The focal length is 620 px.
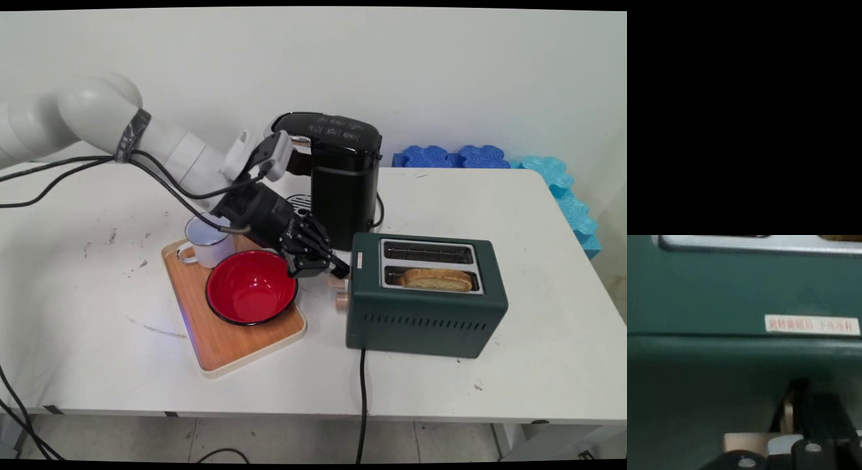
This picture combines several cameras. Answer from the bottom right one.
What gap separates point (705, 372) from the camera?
0.194 meters

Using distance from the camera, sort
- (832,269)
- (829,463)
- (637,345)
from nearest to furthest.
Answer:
(829,463) < (637,345) < (832,269)

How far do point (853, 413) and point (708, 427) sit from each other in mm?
53

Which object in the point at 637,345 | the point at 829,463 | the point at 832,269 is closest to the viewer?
the point at 829,463

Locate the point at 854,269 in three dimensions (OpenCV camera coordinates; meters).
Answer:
(0.037, -0.028, 0.213)

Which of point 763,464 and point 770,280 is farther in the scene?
point 770,280

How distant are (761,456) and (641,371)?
0.192ft

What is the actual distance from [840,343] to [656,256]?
67mm

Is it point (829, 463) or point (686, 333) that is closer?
point (829, 463)

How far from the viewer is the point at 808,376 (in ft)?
0.660

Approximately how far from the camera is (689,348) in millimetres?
188

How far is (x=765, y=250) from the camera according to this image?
0.696 ft

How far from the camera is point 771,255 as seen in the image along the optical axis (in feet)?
0.696

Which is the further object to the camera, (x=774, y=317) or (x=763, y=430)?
(x=763, y=430)

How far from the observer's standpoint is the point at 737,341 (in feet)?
0.626

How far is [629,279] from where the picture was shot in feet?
0.653

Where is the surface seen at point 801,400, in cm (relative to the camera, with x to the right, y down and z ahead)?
(1.8, 1.5, 19.2)

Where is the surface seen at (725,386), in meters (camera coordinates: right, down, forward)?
(-0.006, 0.011, 0.202)

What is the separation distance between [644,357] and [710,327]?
0.022 metres

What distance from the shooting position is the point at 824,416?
17.9 centimetres

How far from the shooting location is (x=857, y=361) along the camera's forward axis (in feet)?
0.646

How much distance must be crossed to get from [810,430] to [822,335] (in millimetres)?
38
